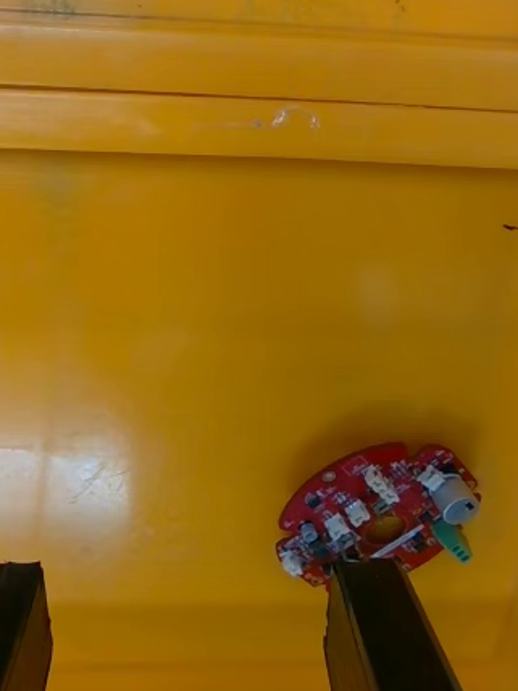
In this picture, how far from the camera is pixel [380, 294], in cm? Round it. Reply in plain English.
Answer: The distance between the lens and pixel [380, 294] is 26 cm.
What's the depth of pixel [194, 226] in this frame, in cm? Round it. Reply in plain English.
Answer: Relative to the camera, pixel [194, 226] sits at a depth of 24 cm.
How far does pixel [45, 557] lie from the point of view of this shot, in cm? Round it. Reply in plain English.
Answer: From the viewpoint of this photo, pixel [45, 557] is 30 cm away.
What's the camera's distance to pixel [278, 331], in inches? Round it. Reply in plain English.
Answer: Pixel [278, 331] is at a depth of 10 in.
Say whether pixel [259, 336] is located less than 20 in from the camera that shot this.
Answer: Yes.
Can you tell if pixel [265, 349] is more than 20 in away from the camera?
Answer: No.
